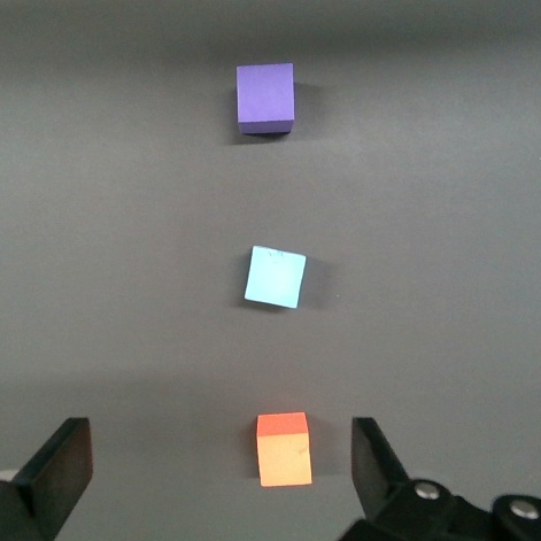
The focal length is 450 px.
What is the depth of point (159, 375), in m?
0.579
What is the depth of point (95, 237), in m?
0.566
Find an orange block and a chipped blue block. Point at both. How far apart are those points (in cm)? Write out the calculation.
Orange block: at (283, 441), depth ≈ 51.9 cm
Chipped blue block: at (276, 271), depth ≈ 51.4 cm
Offset in the image plane ≈ 19.9 cm
Depth offset = 51.9 − 51.4 = 0.5 cm
Straight-line distance = √(offset in the image plane² + depth offset²) = √(19.9² + 0.5²) = 19.9 cm
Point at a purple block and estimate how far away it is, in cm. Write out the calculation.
Location: (265, 93)
Opposite edges: (238, 100), (293, 97)
Apparent size = √((293 − 238)² + (100 − 97)²) = 55 px
Actual size ≈ 5.9 cm
Depth = focal length × actual size ÷ apparent size = 450 × 5.9 ÷ 55 = 48.3 cm
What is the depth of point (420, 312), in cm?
55.0
